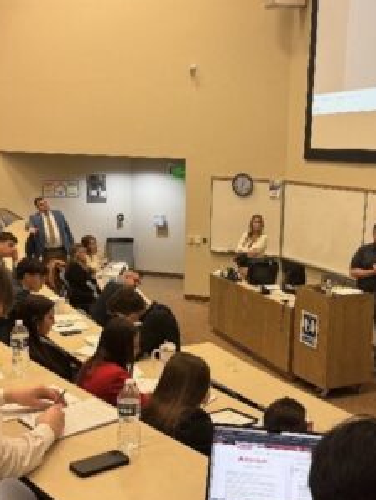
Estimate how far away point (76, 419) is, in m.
2.69
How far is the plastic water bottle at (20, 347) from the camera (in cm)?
350.0
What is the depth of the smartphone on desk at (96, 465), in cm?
229.1
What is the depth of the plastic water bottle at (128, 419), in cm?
253.7
